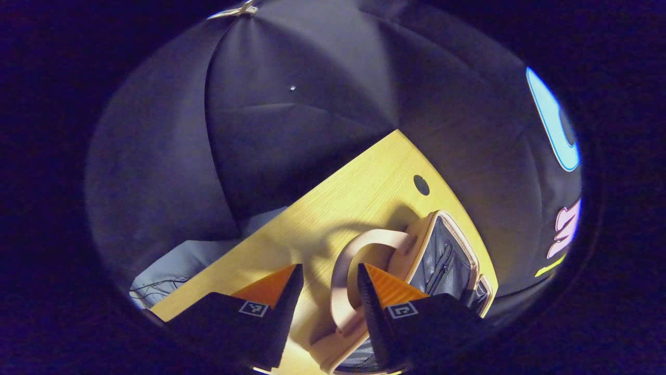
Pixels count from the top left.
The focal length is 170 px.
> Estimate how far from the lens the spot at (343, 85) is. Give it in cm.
28.4
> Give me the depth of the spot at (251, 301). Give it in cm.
6.9
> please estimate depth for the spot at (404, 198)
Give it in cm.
29.3
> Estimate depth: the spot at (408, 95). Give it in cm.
27.6
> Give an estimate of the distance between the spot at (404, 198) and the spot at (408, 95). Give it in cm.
25.2
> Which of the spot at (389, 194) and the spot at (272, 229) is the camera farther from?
spot at (389, 194)
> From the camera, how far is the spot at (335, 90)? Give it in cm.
29.5
